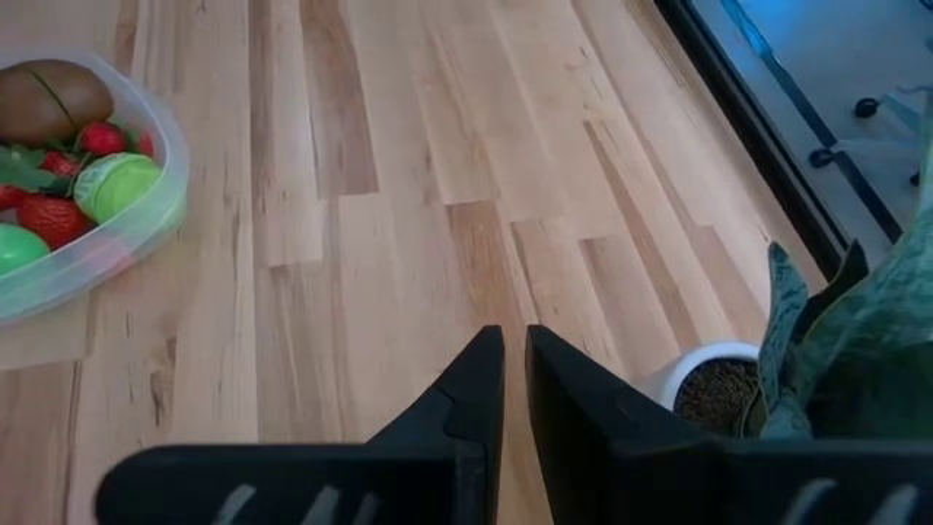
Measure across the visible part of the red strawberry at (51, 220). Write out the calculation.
True span: about 2.5 cm
Edge pixels: (39, 236), (68, 200)
Span in the image = sqrt((68 - 39)^2 + (236 - 200)^2) = 46 px
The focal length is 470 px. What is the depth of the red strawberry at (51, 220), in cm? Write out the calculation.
Depth = focal length * true span / span in the image = 470 * 2.5 / 46 = 25.5 cm
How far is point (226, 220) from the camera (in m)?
0.32
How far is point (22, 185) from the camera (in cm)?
26.2
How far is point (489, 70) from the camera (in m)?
0.42
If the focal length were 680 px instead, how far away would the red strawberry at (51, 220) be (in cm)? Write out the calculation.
Depth = focal length * true span / span in the image = 680 * 2.5 / 46 = 37.0 cm
